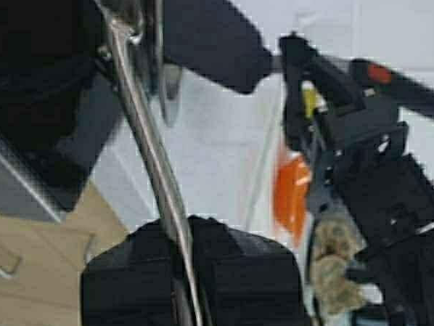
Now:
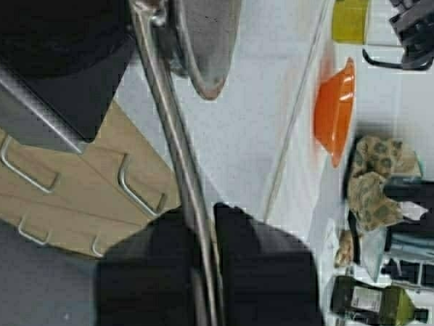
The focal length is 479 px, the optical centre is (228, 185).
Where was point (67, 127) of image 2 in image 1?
[50, 197]
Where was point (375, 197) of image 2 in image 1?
[337, 281]
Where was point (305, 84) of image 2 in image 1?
[264, 169]
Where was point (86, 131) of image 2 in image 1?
[67, 201]
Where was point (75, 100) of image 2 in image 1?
[58, 172]
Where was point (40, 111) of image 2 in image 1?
[25, 181]
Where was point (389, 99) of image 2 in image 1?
hidden
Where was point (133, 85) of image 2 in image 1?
[109, 165]
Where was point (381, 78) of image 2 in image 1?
hidden
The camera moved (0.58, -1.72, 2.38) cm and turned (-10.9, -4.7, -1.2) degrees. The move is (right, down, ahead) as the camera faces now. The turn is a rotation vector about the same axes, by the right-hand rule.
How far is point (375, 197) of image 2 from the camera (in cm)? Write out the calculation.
Match in image 1: (337, 281)
Lens distortion: small
Without the rotation = (337, 281) rotated by (10.9, 4.7, 1.2) degrees = (376, 192)
Parallax in y = 192 - 197 = -5 px, too small to triangulate
Depth ≈ 143.4 cm
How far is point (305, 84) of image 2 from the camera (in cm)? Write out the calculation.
Match in image 1: (264, 169)
Lens distortion: small
Without the rotation = (264, 169) rotated by (10.9, 4.7, 1.2) degrees = (307, 77)
Parallax in y = 77 - 84 = -7 px, too small to triangulate
Depth ≈ 73.5 cm
